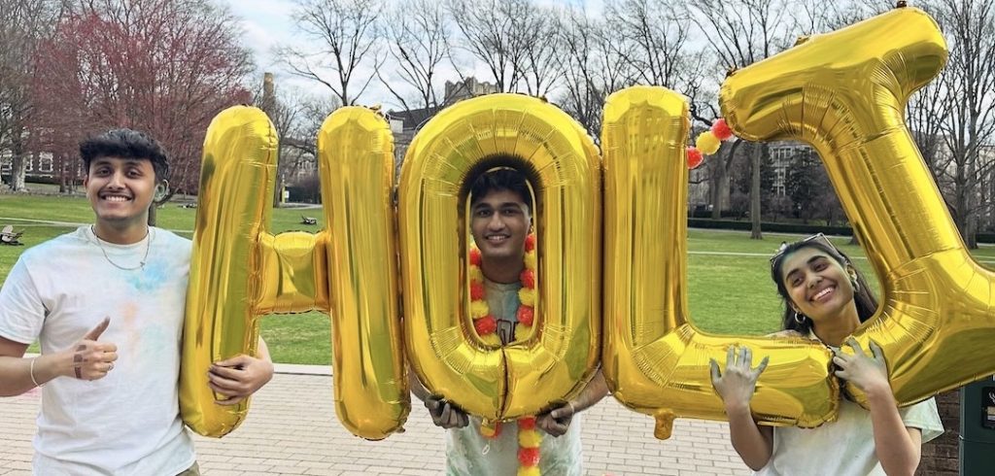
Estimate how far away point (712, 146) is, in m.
2.086
